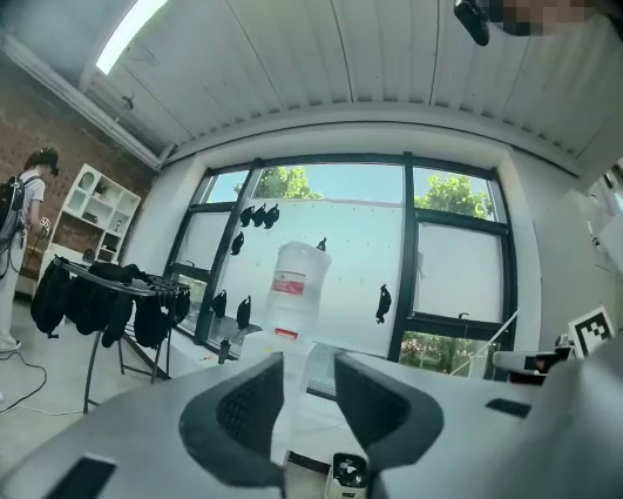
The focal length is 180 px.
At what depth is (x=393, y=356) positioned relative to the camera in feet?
3.280

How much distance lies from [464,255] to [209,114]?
322.2 cm

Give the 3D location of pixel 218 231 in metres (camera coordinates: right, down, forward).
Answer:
(-1.085, -0.219, 1.945)

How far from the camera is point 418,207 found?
1359 millimetres

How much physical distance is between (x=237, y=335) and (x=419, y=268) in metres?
1.661

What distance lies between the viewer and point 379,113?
137.0 cm

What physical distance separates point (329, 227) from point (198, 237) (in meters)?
1.640

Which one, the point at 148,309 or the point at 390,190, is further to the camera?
the point at 390,190

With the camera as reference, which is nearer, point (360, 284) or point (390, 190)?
point (360, 284)

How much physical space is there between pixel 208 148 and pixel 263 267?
2063mm

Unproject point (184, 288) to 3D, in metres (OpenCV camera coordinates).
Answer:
(-1.038, 0.302, 1.244)

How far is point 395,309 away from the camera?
1172 mm

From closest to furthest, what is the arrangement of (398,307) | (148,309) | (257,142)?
(148,309) < (398,307) < (257,142)

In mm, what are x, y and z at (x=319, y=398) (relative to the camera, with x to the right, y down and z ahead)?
(63, 1089, 1042)

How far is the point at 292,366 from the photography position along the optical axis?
24.92 inches

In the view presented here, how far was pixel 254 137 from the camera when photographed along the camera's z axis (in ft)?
6.288

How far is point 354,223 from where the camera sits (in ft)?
4.988

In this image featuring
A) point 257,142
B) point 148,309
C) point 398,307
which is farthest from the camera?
point 257,142

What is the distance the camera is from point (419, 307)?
43.57 inches

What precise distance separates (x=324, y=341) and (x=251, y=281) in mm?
857

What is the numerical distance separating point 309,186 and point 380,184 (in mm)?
724

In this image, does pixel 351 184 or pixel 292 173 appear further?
pixel 292 173

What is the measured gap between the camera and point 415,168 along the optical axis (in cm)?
155.0
